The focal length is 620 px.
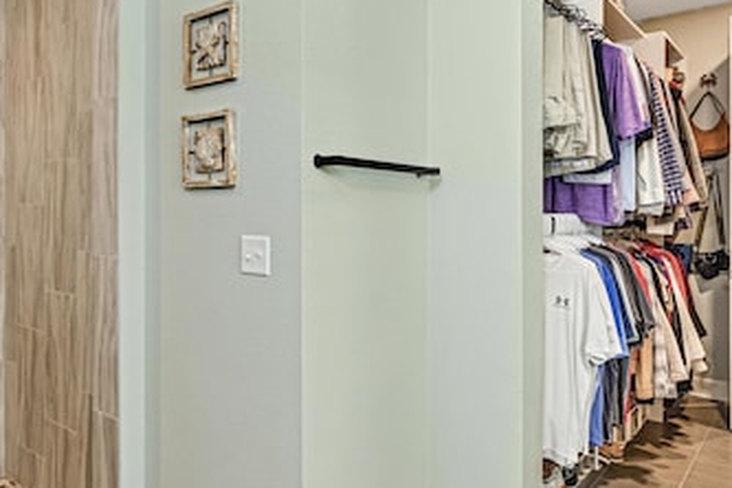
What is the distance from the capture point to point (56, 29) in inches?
97.5

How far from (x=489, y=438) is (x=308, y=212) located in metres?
1.08

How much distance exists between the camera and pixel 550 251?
2.76 metres

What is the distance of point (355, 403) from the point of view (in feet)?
6.57

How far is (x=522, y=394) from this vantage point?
2.22 m

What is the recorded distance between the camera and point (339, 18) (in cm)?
188

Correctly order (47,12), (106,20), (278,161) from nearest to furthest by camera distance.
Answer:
(278,161)
(106,20)
(47,12)

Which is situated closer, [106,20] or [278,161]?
[278,161]

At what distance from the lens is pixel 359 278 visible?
201cm

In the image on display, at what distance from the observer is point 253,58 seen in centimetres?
185

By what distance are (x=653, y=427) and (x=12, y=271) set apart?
3.71 metres

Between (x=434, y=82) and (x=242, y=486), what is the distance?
154 cm

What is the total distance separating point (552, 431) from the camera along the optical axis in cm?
255

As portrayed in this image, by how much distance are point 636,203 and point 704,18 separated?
2.59 m

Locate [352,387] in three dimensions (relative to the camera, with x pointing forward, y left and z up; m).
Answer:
(1.99, 0.06, -0.45)

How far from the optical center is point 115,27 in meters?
2.10

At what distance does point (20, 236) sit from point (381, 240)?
69.0 inches

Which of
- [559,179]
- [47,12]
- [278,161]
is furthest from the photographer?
[559,179]

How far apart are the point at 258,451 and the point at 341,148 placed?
964 mm

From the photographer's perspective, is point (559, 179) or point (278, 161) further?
point (559, 179)

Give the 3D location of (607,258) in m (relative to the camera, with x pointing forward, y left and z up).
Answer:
(2.76, -0.96, -0.05)

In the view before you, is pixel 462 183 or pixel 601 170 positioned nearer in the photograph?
pixel 462 183

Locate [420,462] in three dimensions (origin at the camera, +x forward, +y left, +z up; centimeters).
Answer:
(235, -18, -80)
